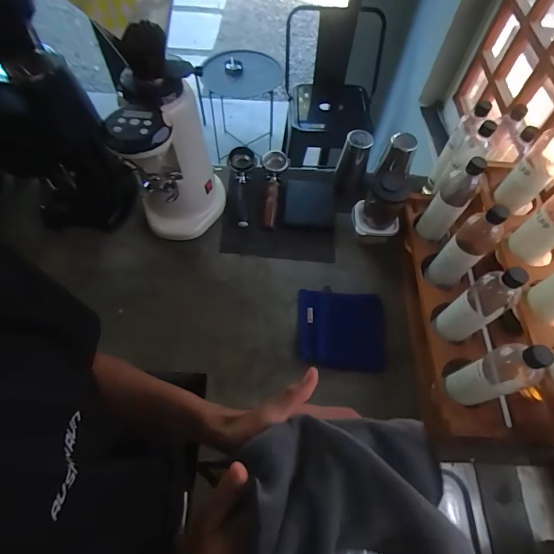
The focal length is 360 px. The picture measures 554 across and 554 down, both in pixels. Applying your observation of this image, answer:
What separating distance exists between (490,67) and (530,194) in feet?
1.782

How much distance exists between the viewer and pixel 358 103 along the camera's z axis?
1.445m

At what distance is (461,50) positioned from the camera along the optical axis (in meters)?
1.118

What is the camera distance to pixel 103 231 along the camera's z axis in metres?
0.900

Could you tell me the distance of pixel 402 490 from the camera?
10.99 inches

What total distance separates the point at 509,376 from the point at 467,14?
1.060 m

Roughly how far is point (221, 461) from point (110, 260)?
67.0 centimetres

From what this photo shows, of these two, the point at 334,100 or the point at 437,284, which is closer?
the point at 437,284

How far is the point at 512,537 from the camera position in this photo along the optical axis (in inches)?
26.06

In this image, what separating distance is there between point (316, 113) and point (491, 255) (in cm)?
102.1

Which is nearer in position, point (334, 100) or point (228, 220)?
point (228, 220)

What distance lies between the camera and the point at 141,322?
79.8 centimetres

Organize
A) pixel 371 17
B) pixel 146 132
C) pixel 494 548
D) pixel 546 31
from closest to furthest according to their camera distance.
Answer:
pixel 146 132 < pixel 494 548 < pixel 546 31 < pixel 371 17

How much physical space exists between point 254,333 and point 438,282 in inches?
16.55

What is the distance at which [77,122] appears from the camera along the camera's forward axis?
27.73 inches

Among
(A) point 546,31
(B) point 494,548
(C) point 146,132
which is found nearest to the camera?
(C) point 146,132

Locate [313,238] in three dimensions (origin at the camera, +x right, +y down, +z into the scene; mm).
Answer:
(93, -99, 910)

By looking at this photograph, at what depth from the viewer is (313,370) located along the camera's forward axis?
0.342m

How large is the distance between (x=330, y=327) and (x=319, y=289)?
0.338 ft

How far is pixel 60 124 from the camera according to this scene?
68.7 cm

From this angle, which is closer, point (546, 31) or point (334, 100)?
point (546, 31)

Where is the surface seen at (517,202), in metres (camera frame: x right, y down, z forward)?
(0.476, -0.148, 0.707)

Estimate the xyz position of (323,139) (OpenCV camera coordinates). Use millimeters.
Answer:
(174, -517, 1339)
